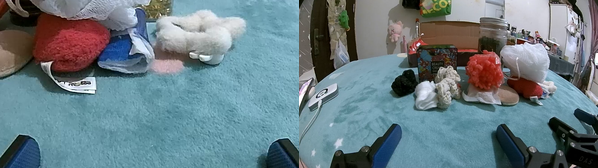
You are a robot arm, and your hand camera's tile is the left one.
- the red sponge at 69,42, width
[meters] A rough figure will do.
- approximately 0.03 meters
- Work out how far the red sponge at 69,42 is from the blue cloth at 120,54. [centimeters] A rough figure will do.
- approximately 3 centimeters
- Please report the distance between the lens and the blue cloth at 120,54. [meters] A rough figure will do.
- approximately 0.15 meters
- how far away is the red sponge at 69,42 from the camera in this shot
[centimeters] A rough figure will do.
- approximately 14 centimeters
